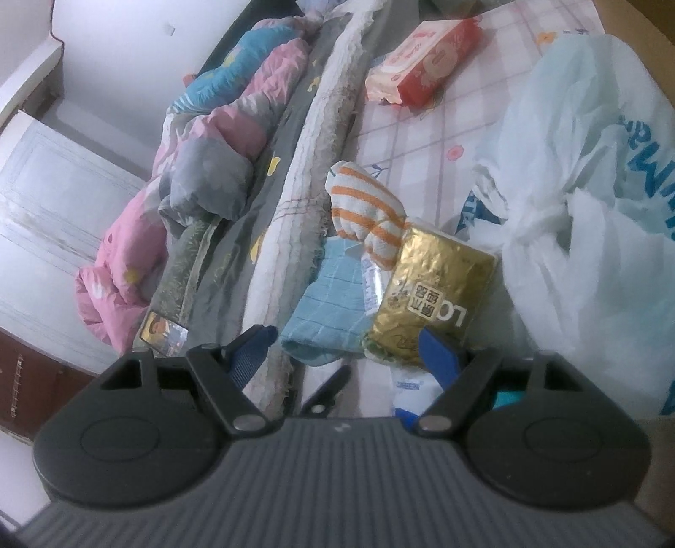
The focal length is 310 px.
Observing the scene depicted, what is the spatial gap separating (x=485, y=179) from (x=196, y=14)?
2.56m

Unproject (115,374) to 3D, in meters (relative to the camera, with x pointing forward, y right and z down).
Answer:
(0.066, -0.063, 0.031)

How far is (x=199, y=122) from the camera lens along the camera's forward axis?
68.5 centimetres

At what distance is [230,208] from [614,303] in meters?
0.67

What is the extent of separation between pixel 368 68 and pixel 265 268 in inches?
18.42

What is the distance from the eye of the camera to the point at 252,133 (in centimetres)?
73.9

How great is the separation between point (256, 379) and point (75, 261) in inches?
111.86

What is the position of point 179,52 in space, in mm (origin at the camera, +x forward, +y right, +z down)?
(1955, -1377, -1759)

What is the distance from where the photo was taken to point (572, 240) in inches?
4.05

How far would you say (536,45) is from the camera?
0.27 m

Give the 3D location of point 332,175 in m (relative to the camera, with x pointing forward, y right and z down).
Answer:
(0.235, -0.009, -0.066)

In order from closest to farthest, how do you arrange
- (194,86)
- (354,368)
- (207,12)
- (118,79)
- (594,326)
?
(594,326) → (354,368) → (194,86) → (207,12) → (118,79)

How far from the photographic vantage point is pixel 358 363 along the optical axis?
0.954ft

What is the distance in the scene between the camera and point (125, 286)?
0.91 metres

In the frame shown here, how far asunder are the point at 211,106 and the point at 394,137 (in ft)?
3.18

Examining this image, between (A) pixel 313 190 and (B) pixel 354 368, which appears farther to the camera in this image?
(A) pixel 313 190

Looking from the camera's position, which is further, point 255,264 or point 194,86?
point 194,86

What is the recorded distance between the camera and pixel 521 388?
0.247 feet

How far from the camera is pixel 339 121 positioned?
465 millimetres

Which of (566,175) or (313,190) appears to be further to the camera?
(313,190)

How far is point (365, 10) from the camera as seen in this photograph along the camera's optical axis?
744mm

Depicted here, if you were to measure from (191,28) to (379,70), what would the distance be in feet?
7.70

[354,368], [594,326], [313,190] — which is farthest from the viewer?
[313,190]
